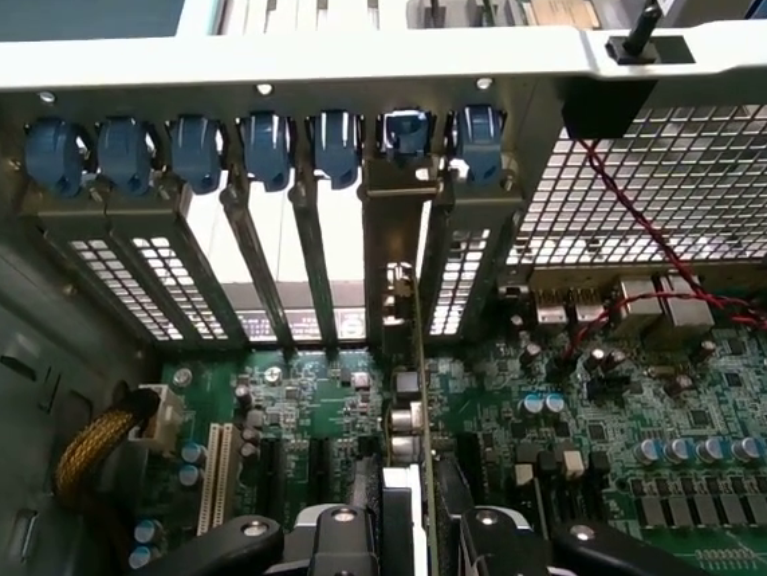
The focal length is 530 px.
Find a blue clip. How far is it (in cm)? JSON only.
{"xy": [193, 133], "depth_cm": 14.6}
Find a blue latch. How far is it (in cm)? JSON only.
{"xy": [337, 145], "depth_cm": 14.6}
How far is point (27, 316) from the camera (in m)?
0.161
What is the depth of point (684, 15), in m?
0.250
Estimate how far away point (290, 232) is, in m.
0.295
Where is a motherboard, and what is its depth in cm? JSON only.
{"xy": [676, 455], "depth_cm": 21.3}
